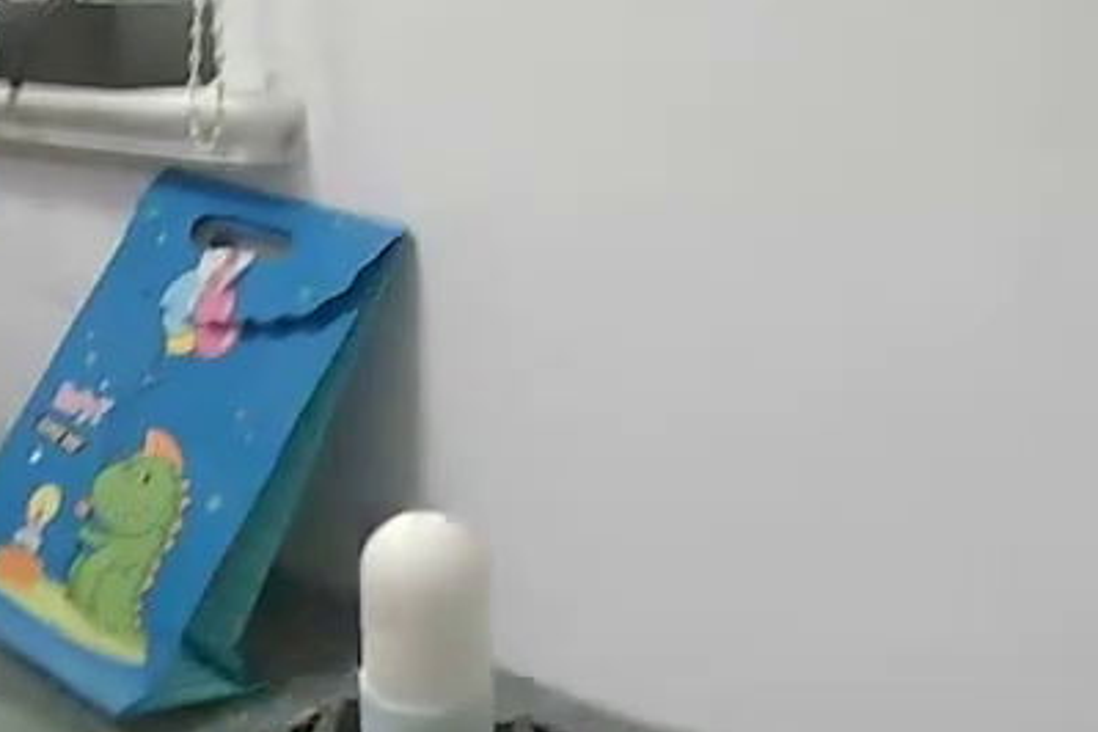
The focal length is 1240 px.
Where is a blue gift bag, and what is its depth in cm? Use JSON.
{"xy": [125, 521], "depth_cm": 59.7}
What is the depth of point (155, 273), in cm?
64.3
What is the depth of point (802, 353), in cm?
47.5
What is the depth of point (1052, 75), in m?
0.393
